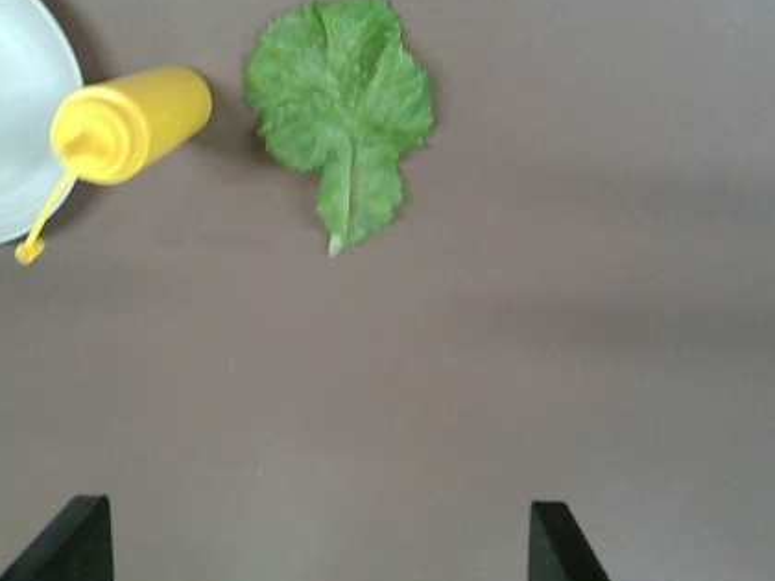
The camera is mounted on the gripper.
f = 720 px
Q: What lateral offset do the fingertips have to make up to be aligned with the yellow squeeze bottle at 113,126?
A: 11.0 centimetres left, approximately.
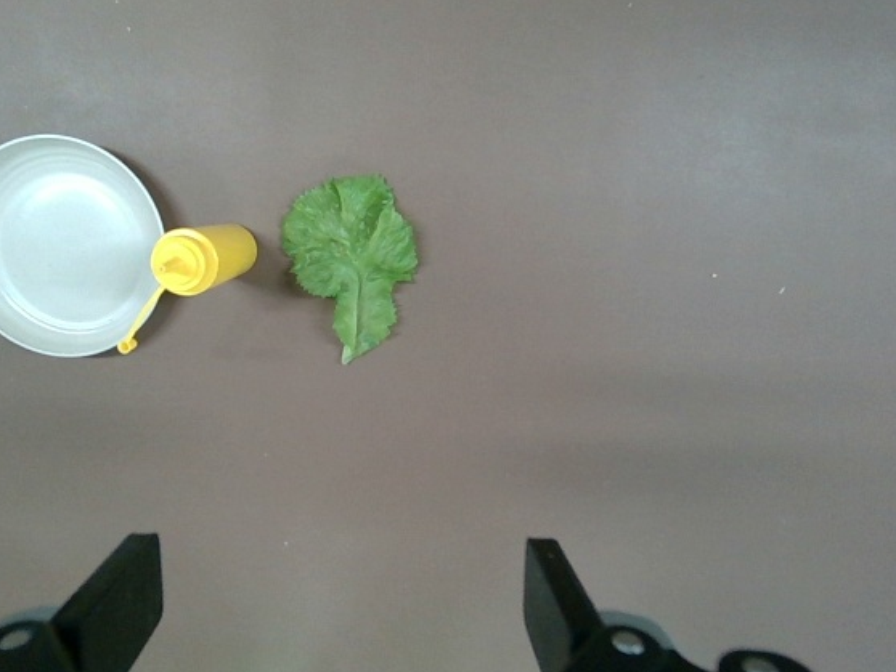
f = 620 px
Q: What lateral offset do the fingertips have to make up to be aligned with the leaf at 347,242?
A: 2.3 centimetres left, approximately.
